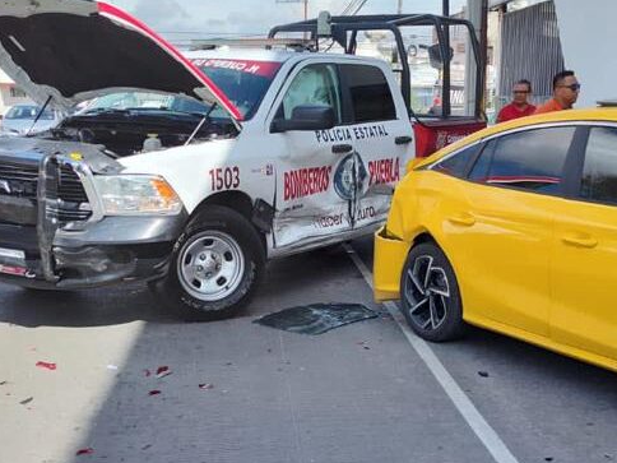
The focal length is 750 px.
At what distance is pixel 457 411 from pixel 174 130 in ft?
11.1

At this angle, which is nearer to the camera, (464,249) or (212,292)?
(464,249)

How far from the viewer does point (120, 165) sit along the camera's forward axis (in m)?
5.11

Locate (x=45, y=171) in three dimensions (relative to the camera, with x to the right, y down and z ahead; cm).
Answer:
(-173, -40, 503)

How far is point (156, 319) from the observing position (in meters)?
5.80

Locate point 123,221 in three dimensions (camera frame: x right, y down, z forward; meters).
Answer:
(-1.24, -0.07, 5.11)

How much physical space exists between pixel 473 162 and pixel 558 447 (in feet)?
6.85

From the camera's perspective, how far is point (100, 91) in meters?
6.68

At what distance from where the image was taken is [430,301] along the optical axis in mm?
5229

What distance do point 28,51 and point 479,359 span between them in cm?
436

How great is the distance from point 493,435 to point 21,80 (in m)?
5.10

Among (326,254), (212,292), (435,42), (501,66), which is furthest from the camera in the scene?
(501,66)

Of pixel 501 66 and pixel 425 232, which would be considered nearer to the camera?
pixel 425 232

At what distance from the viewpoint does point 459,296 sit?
4926mm

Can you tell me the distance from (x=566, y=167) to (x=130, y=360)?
9.84ft

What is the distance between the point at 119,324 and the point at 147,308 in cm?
44

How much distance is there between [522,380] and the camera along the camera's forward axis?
14.8ft

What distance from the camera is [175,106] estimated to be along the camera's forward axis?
658cm

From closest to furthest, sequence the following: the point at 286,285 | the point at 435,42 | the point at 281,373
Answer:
the point at 281,373, the point at 286,285, the point at 435,42

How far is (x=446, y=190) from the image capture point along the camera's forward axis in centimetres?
511

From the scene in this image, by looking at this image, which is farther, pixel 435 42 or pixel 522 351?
pixel 435 42

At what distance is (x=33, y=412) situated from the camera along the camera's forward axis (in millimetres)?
4215

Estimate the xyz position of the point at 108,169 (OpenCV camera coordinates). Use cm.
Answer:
(-133, -42, 509)
